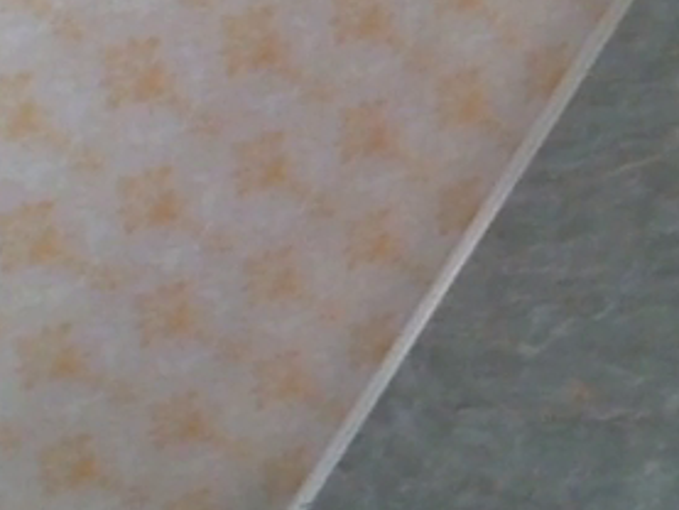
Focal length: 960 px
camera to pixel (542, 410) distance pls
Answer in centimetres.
63.1 cm from the camera.
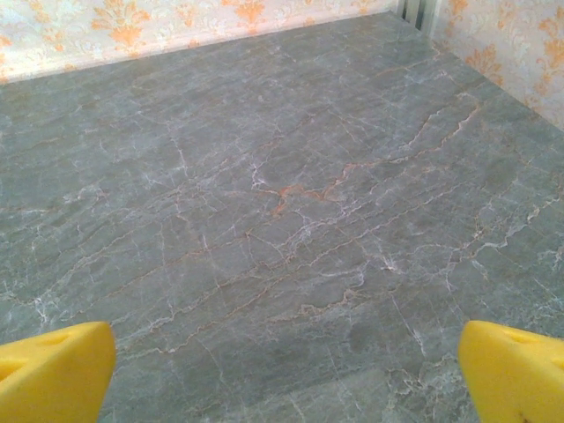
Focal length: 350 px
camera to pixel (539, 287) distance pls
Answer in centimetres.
17.0 cm from the camera.
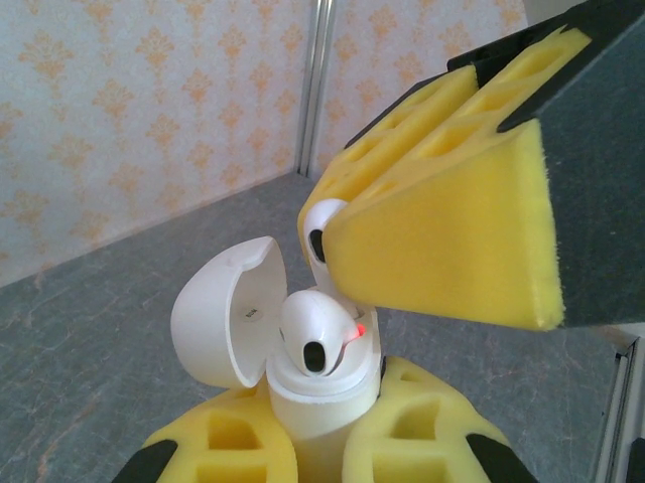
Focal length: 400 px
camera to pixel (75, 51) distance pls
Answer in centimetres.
49.2 cm from the camera.
